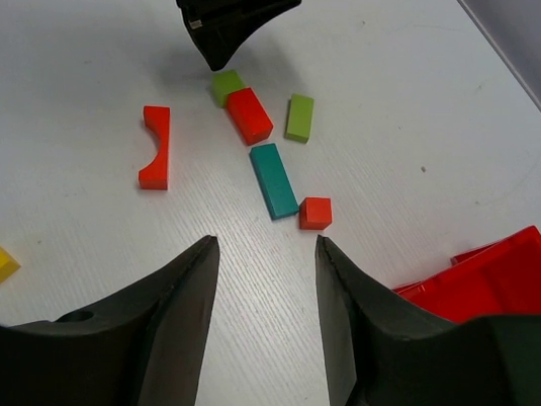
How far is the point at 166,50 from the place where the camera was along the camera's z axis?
429 mm

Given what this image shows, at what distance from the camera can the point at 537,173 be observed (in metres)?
0.477

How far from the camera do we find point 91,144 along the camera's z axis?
37.8 cm

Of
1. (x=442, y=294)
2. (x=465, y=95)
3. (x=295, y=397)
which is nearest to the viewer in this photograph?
(x=295, y=397)

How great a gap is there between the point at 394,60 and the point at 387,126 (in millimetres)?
99

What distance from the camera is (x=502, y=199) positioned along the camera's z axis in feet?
1.487

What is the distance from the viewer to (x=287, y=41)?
46.7 centimetres

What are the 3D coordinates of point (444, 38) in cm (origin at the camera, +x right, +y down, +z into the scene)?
(23.4, -22.0, 52.0)

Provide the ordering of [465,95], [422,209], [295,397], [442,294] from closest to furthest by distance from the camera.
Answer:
[295,397], [442,294], [422,209], [465,95]

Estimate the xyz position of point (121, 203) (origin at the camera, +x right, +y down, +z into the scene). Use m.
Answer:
(-0.136, 0.000, 0.365)

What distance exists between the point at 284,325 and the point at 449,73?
0.382 meters

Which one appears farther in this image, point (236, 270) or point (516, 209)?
point (516, 209)

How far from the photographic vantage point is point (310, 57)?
0.466 meters

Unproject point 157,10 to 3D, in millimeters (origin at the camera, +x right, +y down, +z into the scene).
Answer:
(-127, -215, 444)

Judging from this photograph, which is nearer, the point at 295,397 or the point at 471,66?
the point at 295,397

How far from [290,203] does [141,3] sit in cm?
28.2

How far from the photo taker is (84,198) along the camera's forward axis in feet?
1.181

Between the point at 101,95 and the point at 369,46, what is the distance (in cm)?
31.9

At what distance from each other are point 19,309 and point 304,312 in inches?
9.35

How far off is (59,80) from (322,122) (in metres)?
0.271

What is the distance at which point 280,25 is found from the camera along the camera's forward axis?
0.472 m

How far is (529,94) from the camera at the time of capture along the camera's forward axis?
1.743 ft

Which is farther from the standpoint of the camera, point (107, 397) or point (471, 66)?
point (471, 66)
